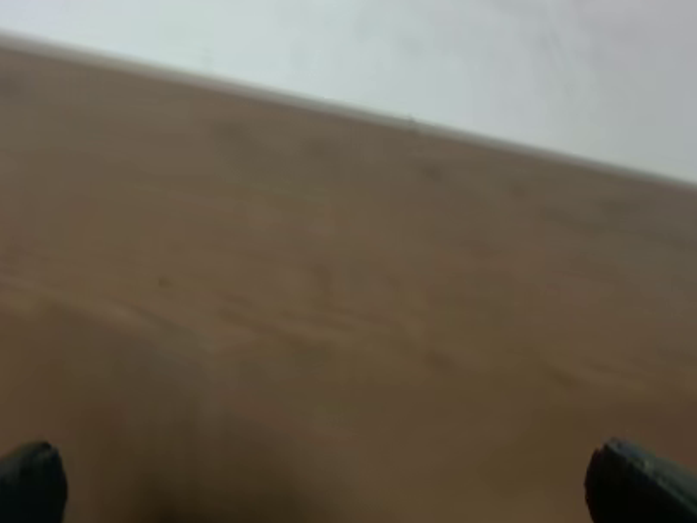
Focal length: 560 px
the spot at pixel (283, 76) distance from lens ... 22.9 in
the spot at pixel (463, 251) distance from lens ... 17.8 in
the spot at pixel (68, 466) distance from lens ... 9.4 in
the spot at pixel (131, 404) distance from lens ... 10.6 in
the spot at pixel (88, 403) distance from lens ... 10.4 in
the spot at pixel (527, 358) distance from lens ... 14.7 in
